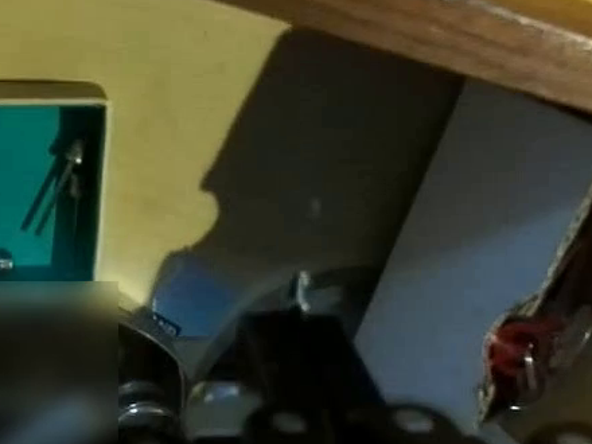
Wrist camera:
1. Can you estimate how far the surface at <136, 132> is from the surface at <109, 105> (centimeters)? Format: JSON
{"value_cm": 2.1}
2. Depth difference? the surface at <412, 334> vs. the surface at <109, 105>. (Unit: centimeters) Format: JSON
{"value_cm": 4.9}
3. Which one is closer up, the surface at <401, 224> or the surface at <136, 132>? Format: JSON
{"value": "surface at <136, 132>"}
4. Estimate how far the surface at <115, 214> lies from the surface at <401, 224> in the physical scene. (Unit: centimeters) Format: JSON
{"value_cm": 10.9}
5. depth of the surface at <506, 345>
(Unit: centimeters) Format: JSON
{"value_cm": 37.4}
